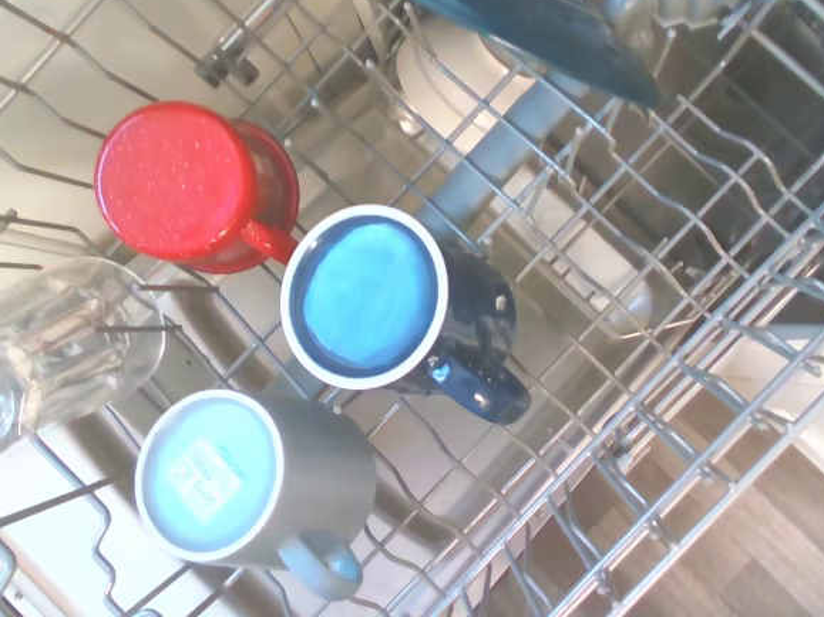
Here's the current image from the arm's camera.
Operator: So how far away from us is the grey-blue mug seen at 249,481 in this picture in metres? Roughly is fine.
Robot: Depth: 0.37 meters.
Operator: What does the red mug seen at 192,189 measure across in metres? Roughly is fine.
Robot: About 0.10 meters, judging by the image.
Operator: Report the point-to-point distance between the dark navy mug seen at 392,310 and the red mug seen at 192,189. Measure in metres. Roughly is fine.
Robot: ~0.12 meters
